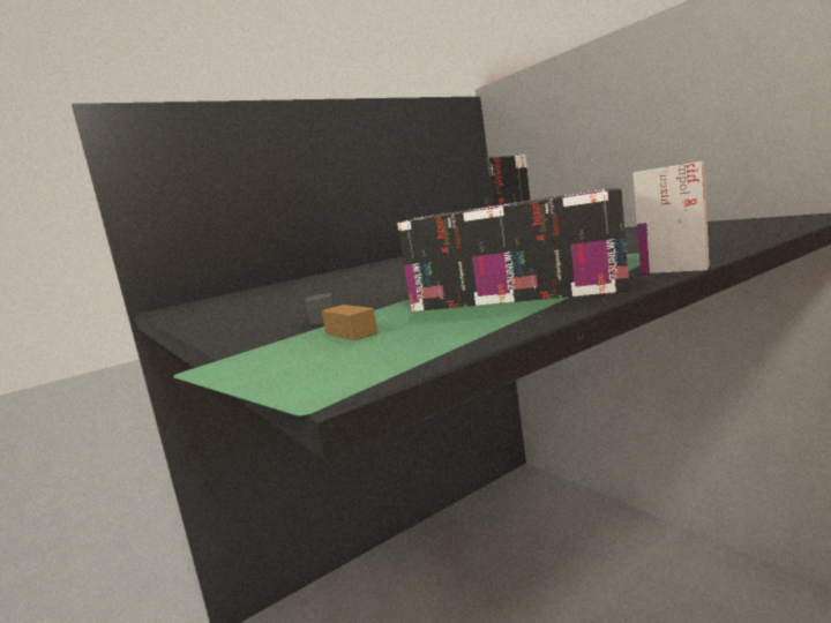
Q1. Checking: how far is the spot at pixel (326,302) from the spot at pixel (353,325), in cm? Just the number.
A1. 12.8

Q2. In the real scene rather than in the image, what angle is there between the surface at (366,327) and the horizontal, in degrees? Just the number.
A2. 90

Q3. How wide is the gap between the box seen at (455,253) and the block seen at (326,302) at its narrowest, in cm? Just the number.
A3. 9.4

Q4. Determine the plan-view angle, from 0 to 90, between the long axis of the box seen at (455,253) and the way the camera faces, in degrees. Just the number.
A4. 71

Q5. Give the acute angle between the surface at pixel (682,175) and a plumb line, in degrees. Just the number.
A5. 0

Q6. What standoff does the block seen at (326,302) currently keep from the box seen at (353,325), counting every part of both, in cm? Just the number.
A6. 5.6

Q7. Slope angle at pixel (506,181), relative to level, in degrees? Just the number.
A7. 90

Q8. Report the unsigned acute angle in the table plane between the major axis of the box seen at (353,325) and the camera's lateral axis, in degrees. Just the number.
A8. 54

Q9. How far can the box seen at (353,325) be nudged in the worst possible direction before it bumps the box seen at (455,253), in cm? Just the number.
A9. 8.0

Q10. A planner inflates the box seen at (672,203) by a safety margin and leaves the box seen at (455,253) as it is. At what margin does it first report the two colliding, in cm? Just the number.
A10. 2.0

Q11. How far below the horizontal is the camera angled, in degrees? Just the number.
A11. 11

